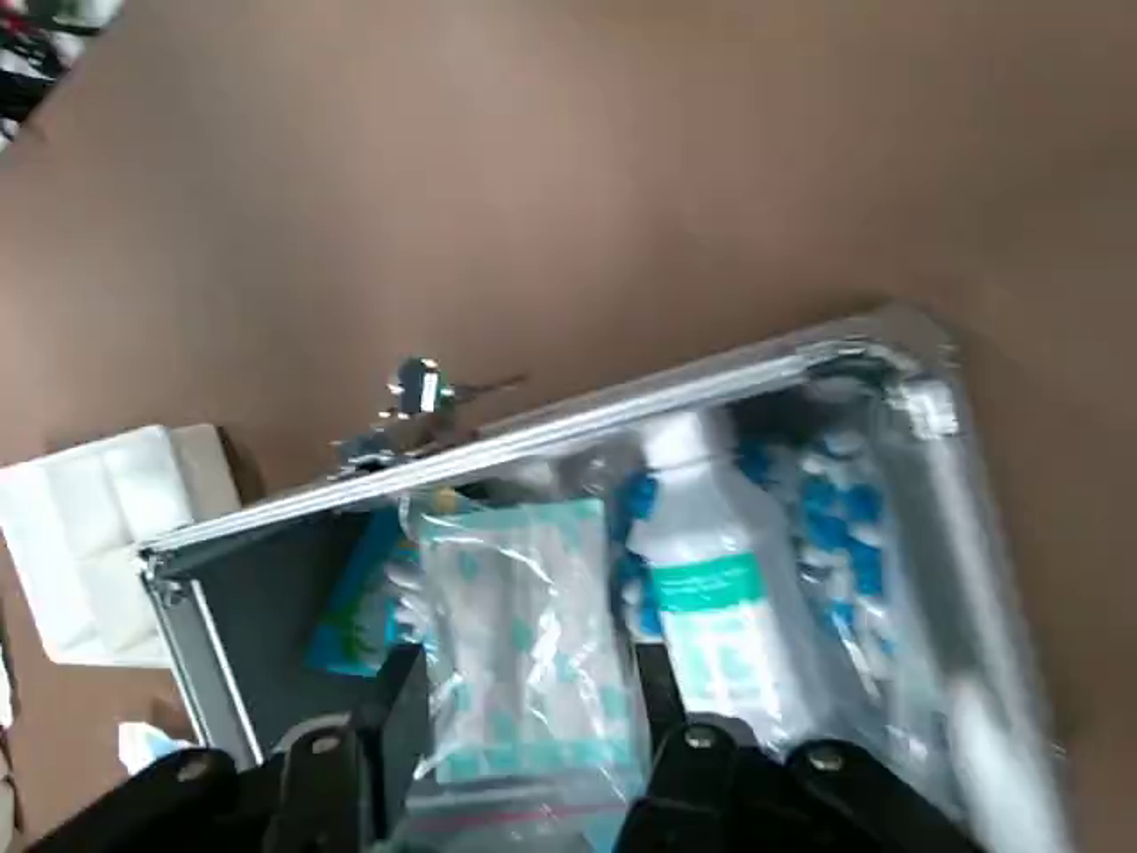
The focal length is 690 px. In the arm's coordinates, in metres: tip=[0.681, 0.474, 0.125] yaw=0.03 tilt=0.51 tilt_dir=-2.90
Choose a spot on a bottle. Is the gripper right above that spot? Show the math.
Bottle: pixel (706, 596)
Where the gripper would land: (643, 567)
Offset right in the image ≈ 0.021 m
Offset up in the image ≈ -0.003 m
Image right, in the arm's axes = (cos(yaw), sin(yaw)) = (cos(0.03), sin(0.03)) = (1.000, 0.030)
Image up, in the arm's axes = (-sin(yaw), cos(yaw)) = (-0.030, 1.000)
Move = offset right * image right + offset up * image up = 0.021 * (1.000, 0.030) + (-0.003) * (-0.030, 1.000) = (0.021, -0.002) m
New position = tip + move = (0.681, 0.474) + (0.021, -0.002) = (0.702, 0.472) m
Distance to move = sqrt(0.021^2 + (-0.002)^2) = 0.021 m
Lined up (within 0.02 m)? 0.021 >= 0.02, so no
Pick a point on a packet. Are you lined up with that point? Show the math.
Packet: pixel (516, 656)
Where the gripper would land: (643, 567)
Offset right in the image ≈ -0.041 m
Offset up in the image ≈ -0.036 m
Image right, in the arm's axes = (cos(yaw), sin(yaw)) = (cos(0.03), sin(0.03)) = (1.000, 0.030)
Image up, in the arm's axes = (-sin(yaw), cos(yaw)) = (-0.030, 1.000)
Move = offset right * image right + offset up * image up = -0.041 * (1.000, 0.030) + (-0.036) * (-0.030, 1.000) = (-0.040, -0.037) m
New position = tip + move = (0.681, 0.474) + (-0.040, -0.037) = (0.641, 0.437) m
Distance to move = sqrt((-0.040)^2 + (-0.037)^2) = 0.054 m
Lined up (within 0.02 m)? 0.054 >= 0.02, so no
